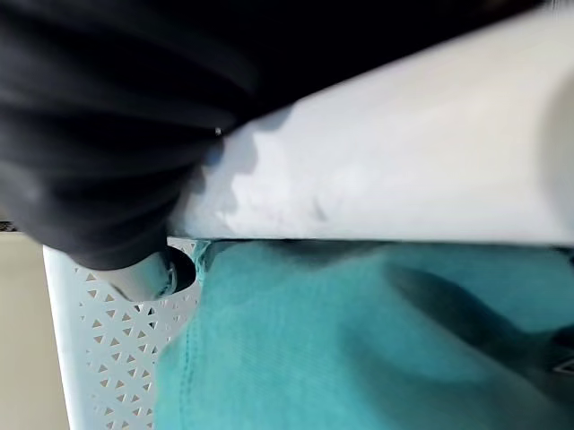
Query: Check whether the distance from the camera to point (475, 161) exceeds 0.066 m. Answer yes or no.
Result: no
Query: Check whether the distance from the camera to point (167, 223) exceeds 0.04 m. Answer yes or no.
Result: yes
Query: Check whether the distance from the camera to point (373, 333) exceeds 0.12 m. Answer yes or no.
Result: no
Query: Check whether the distance from the camera to point (558, 42) exceeds 0.012 m. Answer yes or no.
Result: yes
Query: Check whether the distance from the camera to point (166, 262) exceeds 0.2 m. Answer yes or no.
Result: no
Query: Check whether the distance from the camera to point (489, 79) exceeds 0.02 m. Answer yes or no.
Result: yes
Query: Give me the direct distance from point (167, 223) to point (558, 42).
Result: About 0.078 m.
Query: Has point (364, 243) got more than 0.051 m of space between it and the camera? Answer yes or no.
Result: yes
